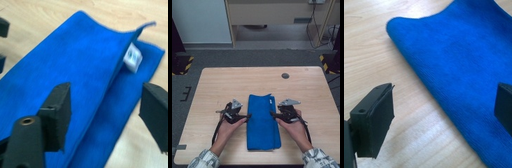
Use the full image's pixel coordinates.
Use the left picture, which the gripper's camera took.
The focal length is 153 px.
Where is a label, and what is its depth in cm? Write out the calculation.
Location: (132, 57)
Edges: (128, 68), (137, 49)
Apparent size = √((137 - 128)² + (68 - 49)²) = 21 px
Real size ≈ 2.2 cm
Distance = focal length · real size / apparent size = 153 · 2.2 / 21 = 16.0 cm
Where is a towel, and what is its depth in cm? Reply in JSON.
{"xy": [78, 70], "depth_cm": 18.8}
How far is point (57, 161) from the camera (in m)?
0.132
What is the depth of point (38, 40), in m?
0.237
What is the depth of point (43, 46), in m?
0.208
